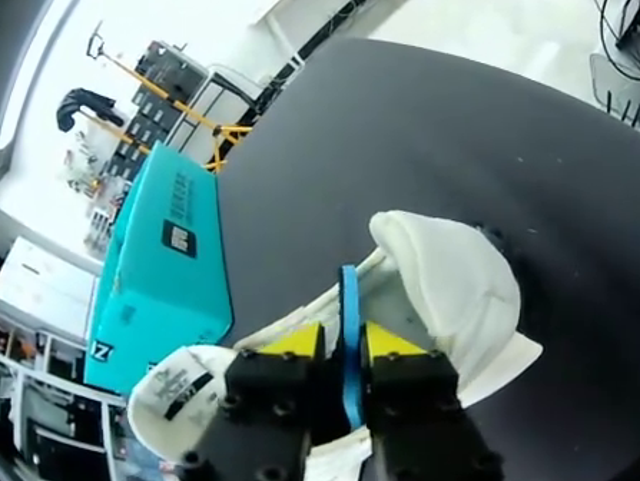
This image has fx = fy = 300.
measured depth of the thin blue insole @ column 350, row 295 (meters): 0.11
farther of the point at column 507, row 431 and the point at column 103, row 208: point at column 103, row 208
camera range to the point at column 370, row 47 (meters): 0.40
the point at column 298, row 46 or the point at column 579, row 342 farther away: point at column 298, row 46
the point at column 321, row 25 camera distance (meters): 2.53
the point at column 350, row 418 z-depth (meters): 0.10
